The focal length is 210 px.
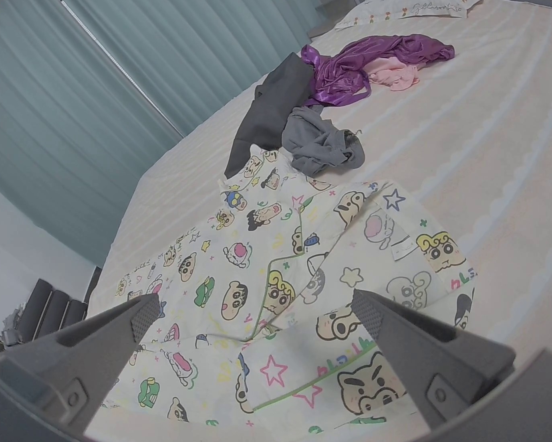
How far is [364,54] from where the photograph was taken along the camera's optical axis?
1.131ft

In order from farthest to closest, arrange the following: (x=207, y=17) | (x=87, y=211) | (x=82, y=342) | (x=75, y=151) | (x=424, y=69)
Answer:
(x=87, y=211) > (x=75, y=151) > (x=207, y=17) > (x=424, y=69) > (x=82, y=342)

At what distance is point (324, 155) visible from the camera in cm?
27.6

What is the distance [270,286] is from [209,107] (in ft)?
4.886

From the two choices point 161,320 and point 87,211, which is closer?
point 161,320

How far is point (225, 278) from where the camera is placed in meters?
0.290

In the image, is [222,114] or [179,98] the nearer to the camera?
[222,114]

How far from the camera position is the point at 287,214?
31.3 cm

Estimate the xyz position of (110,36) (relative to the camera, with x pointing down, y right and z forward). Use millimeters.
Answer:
(-1177, -1058, 747)

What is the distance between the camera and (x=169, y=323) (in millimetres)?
290

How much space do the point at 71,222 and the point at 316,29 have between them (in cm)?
274.5

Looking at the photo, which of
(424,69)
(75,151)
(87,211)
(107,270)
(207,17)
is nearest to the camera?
(424,69)

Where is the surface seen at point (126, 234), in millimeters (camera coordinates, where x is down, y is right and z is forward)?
(65, -564, 673)

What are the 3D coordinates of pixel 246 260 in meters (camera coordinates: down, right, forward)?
(0.057, -0.041, 0.293)

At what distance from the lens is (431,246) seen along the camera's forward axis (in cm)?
17.4

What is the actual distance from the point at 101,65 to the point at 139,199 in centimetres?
105.3

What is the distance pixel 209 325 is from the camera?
248 mm

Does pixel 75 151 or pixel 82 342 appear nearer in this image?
pixel 82 342

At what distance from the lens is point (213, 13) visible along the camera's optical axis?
92.0 cm

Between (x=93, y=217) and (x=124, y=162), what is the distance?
27.02 inches

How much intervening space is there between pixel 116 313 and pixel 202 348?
0.663ft

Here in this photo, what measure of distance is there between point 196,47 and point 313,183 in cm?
144.9

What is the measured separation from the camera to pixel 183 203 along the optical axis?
0.542 m
